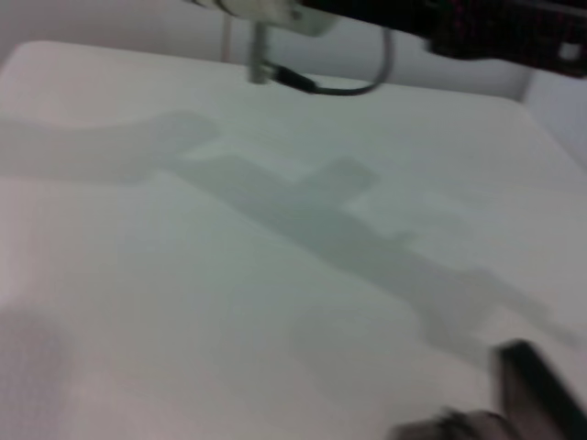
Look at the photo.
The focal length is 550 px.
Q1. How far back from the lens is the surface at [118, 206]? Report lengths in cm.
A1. 40.7 centimetres.

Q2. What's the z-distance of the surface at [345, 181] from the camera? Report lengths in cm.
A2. 49.0 centimetres.

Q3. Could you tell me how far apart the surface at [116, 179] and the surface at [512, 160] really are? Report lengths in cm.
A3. 39.5 centimetres.

